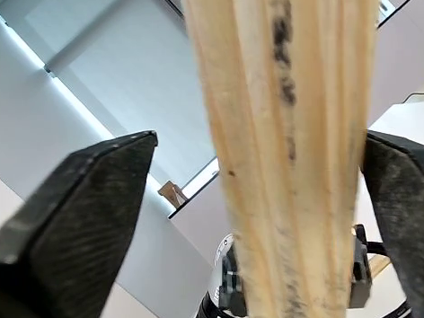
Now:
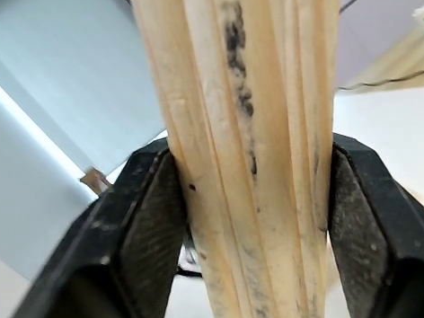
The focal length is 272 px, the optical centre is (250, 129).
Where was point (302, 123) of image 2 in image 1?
moved
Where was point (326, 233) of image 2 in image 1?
on the gripper
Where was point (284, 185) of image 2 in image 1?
moved
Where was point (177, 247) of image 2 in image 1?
on the gripper
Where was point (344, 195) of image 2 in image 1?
on the gripper
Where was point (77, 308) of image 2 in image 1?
on the gripper
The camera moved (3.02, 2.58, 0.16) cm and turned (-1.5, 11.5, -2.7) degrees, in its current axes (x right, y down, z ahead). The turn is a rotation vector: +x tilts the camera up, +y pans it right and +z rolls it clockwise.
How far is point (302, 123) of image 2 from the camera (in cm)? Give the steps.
In image 1: it moved, so can't triangulate
Depth by eye ≈ 6.6 cm
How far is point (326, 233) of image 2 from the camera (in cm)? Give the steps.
In image 1: it moves with the camera, so can't triangulate
Depth by eye ≈ 8.4 cm
